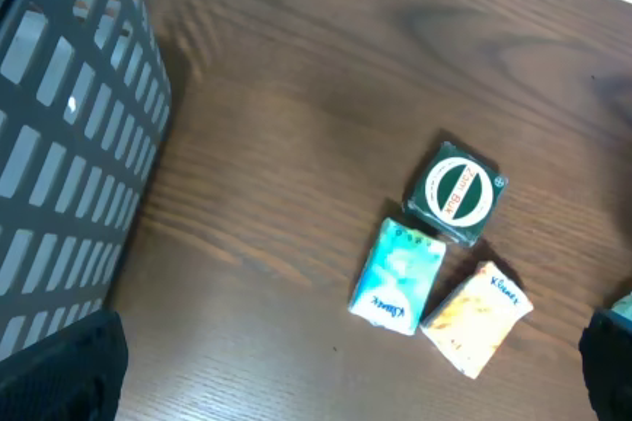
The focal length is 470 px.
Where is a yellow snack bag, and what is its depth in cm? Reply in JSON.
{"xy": [471, 322], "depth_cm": 35.2}
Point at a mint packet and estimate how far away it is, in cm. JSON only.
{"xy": [407, 255], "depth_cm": 35.8}
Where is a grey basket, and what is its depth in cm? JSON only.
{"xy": [28, 89], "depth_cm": 16.2}
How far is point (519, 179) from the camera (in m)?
0.414
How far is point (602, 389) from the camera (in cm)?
8.6
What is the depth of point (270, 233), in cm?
38.2
